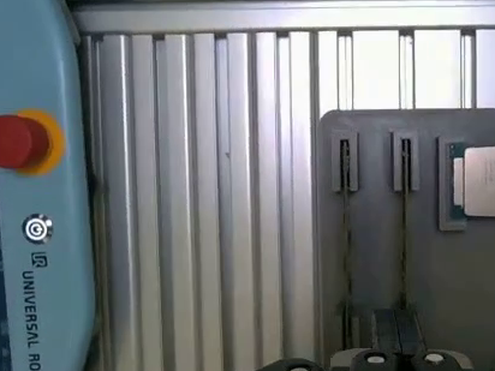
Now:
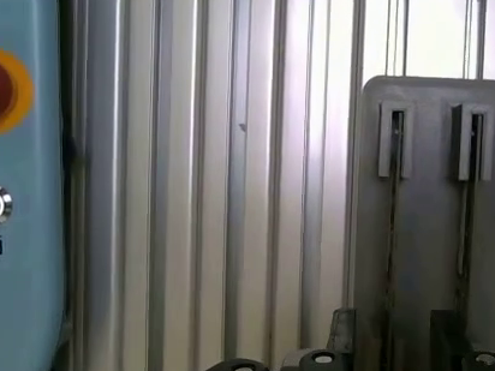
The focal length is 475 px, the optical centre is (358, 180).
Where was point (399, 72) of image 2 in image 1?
[348, 105]
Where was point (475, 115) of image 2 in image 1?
[403, 140]
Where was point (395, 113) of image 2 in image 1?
[342, 142]
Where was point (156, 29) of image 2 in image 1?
[154, 82]
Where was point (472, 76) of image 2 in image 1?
[407, 103]
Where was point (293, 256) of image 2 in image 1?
[273, 256]
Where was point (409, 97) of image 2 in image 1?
[354, 127]
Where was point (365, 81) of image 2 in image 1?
[322, 114]
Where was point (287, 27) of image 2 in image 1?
[258, 74]
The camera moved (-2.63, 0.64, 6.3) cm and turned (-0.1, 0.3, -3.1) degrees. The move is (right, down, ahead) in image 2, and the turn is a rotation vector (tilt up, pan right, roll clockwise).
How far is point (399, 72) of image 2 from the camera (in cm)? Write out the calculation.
Same point in image 1: (348, 105)
Lens distortion: small
Corrected for the turn = (348, 105) rotated by (0.1, -0.3, 3.1) degrees = (350, 104)
Shift in x = 350 - 399 = -49 px
Pixels from centre = 350 - 358 = -8 px
Depth = (focal length * move right - pixels from centre * move ahead) / shift = (475 * (-2.63) - (-8) * 6.3) / (-49) = (-1249.25 - (-50.4)) / (-49) = -1198.85 / (-49) = 24.5 cm
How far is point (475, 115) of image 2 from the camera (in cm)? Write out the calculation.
Same point in image 1: (403, 140)
Lens distortion: small
Corrected for the turn = (403, 140) rotated by (0.1, -0.3, 3.1) degrees = (403, 142)
Shift in x = 403 - 475 = -72 px
Pixels from centre = 403 - 358 = 45 px
Depth = (focal length * move right - pixels from centre * move ahead) / shift = (475 * (-2.63) - 45 * 6.3) / (-72) = (-1249.25 - 283.5) / (-72) = -1532.75 / (-72) = 21.3 cm
